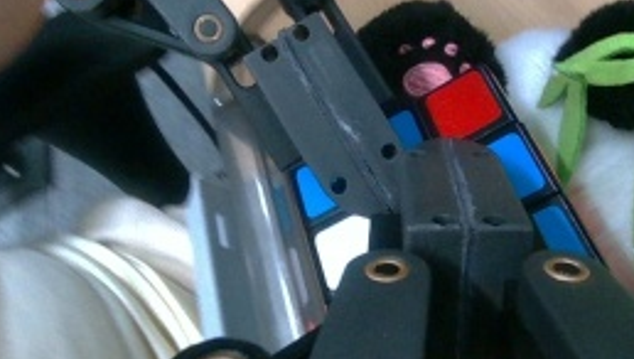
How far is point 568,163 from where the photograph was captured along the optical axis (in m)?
0.13

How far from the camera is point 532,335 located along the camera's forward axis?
0.219ft

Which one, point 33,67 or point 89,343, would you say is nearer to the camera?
point 89,343

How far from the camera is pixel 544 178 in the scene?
98 millimetres

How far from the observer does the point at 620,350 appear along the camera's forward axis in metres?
0.05

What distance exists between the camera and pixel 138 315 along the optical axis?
293 millimetres

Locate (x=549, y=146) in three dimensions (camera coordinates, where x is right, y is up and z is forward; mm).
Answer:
(62, 9, 136)

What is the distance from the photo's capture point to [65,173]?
1.18 metres

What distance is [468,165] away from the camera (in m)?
0.09

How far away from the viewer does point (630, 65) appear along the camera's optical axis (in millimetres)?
112

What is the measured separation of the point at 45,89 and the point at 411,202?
396 millimetres

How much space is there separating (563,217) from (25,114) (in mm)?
411

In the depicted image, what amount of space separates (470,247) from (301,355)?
28mm

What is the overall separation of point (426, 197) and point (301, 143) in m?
0.03

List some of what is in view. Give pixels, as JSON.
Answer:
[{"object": "cube", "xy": [463, 131]}]

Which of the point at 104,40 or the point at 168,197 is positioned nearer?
the point at 104,40

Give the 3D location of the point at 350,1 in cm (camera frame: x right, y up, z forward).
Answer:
(2.1, 11.1, 32.9)

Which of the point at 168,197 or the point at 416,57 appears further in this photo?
the point at 168,197
